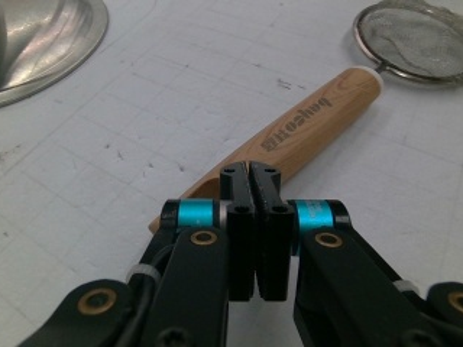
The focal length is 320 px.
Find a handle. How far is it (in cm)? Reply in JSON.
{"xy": [294, 138], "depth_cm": 12.4}
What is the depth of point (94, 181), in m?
0.140
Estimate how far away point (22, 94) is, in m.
0.173
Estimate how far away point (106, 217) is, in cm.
12.9
